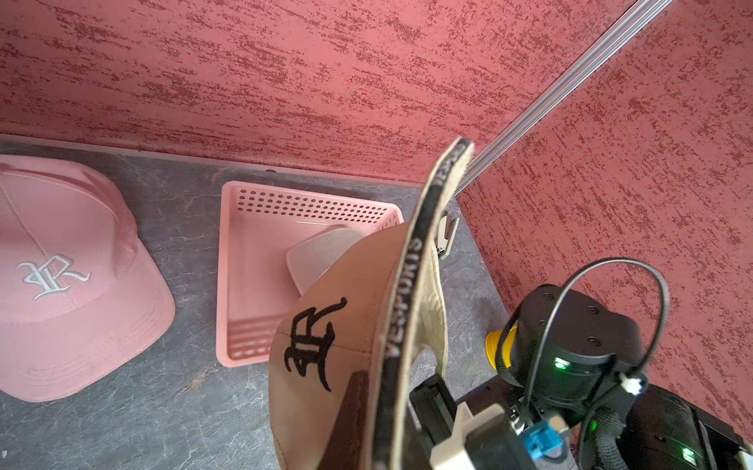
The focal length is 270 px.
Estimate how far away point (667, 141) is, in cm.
51.6
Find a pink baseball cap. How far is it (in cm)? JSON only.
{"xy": [87, 306], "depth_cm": 29.7}
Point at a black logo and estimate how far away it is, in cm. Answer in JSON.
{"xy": [315, 353], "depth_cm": 13.2}
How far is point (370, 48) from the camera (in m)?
0.438
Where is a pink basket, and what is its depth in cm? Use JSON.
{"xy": [270, 217], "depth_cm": 50.0}
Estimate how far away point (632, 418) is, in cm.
20.1
